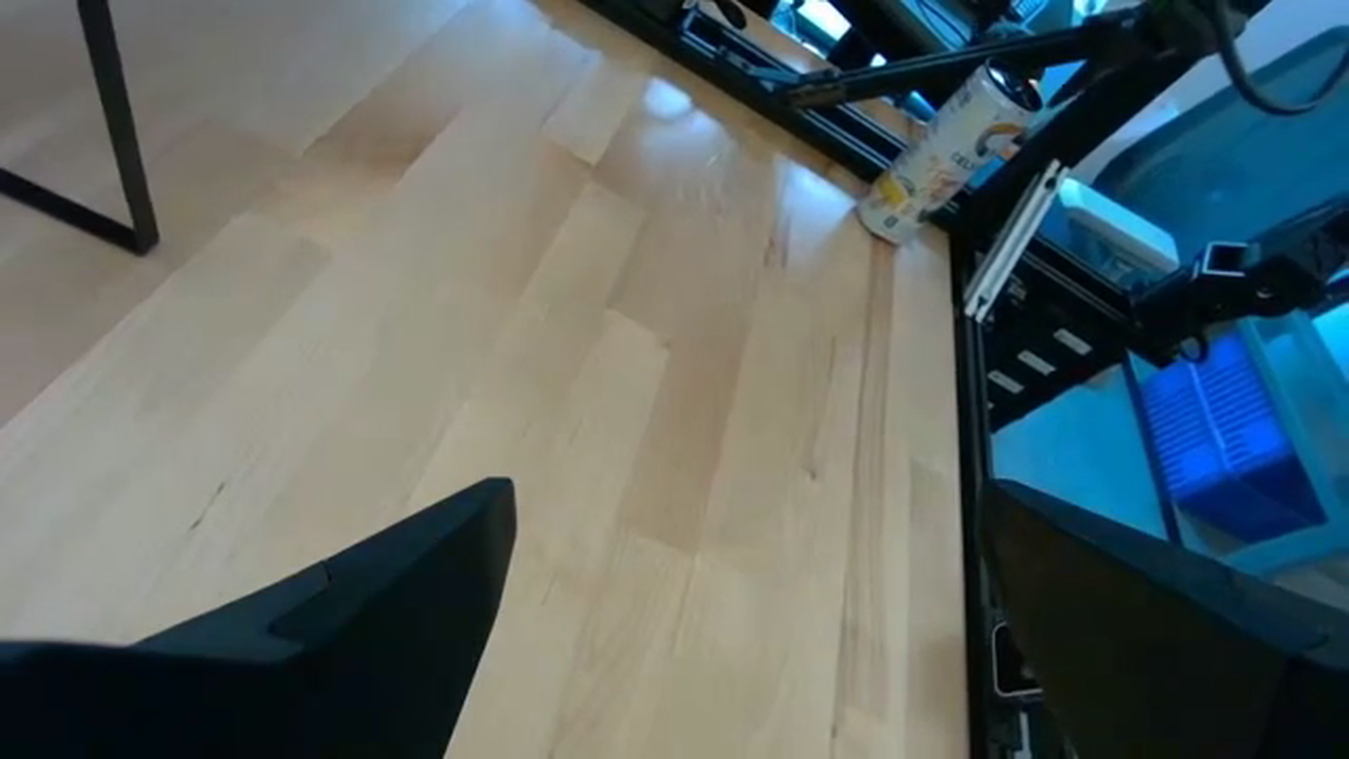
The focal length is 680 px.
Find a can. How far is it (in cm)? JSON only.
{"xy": [981, 119], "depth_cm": 50.5}
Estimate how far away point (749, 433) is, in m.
0.419
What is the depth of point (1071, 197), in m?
1.128
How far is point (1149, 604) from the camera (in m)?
0.071
